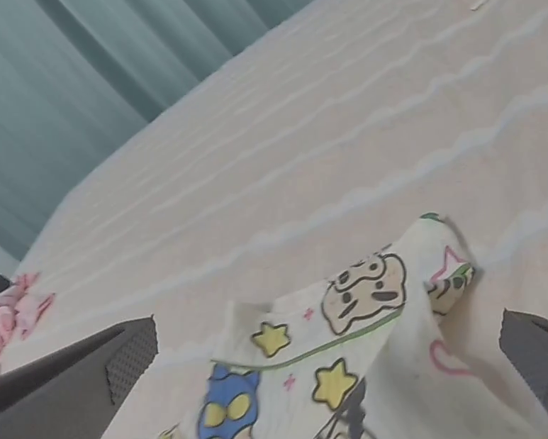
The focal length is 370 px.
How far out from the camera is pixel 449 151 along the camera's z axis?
0.205m

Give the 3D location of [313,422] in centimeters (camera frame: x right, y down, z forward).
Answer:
(1.6, 9.3, 16.3)

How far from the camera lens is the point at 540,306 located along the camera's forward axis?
0.122 metres

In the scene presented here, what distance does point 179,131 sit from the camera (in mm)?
813

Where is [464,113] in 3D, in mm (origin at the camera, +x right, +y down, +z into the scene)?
(124, -66, 212)

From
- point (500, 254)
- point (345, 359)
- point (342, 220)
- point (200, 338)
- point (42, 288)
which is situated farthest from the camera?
point (42, 288)

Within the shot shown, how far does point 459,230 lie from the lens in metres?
0.170

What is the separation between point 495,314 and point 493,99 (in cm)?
14.0

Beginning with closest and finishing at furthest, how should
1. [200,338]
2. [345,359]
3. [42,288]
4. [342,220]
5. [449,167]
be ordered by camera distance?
[345,359], [449,167], [342,220], [200,338], [42,288]

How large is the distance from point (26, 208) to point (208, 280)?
7.184ft

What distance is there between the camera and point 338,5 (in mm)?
638

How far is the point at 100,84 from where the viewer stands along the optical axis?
55.90 inches

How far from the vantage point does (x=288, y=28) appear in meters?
0.800

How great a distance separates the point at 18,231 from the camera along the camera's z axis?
214.1cm

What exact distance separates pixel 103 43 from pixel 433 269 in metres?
1.545

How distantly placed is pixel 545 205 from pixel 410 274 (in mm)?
71

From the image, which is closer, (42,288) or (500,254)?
(500,254)

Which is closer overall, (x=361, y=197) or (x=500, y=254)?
(x=500, y=254)

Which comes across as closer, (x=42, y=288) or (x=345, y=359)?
(x=345, y=359)

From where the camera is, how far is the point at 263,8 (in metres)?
1.170

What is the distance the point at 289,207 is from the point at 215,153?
0.244 m

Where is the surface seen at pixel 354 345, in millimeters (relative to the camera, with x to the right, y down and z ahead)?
(37, 61, 174)

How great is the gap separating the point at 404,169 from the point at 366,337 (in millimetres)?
110
